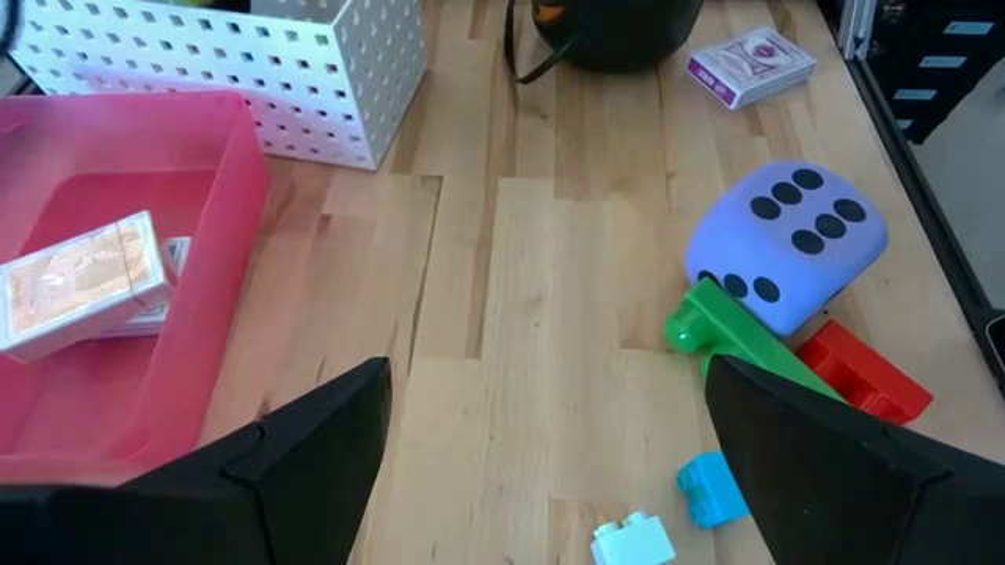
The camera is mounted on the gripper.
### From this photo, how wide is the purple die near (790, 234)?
91 mm

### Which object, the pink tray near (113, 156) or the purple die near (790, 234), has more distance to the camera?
The pink tray

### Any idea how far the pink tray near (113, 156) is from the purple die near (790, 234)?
482 mm

